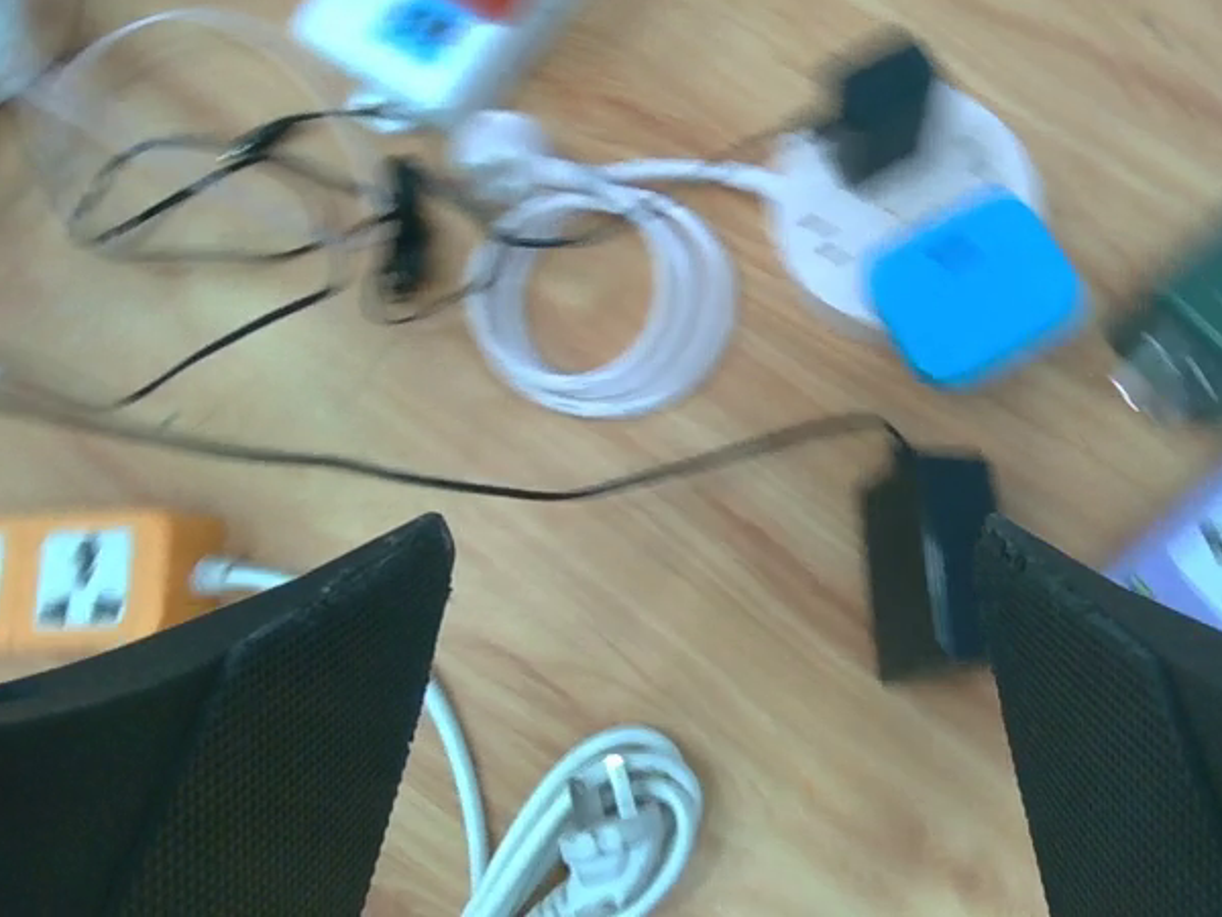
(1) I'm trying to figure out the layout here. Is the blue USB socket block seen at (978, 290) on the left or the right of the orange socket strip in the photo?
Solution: right
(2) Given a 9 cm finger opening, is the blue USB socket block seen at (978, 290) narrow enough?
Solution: yep
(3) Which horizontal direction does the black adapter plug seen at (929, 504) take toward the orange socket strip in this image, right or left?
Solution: left
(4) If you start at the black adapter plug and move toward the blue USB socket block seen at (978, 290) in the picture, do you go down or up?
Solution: up
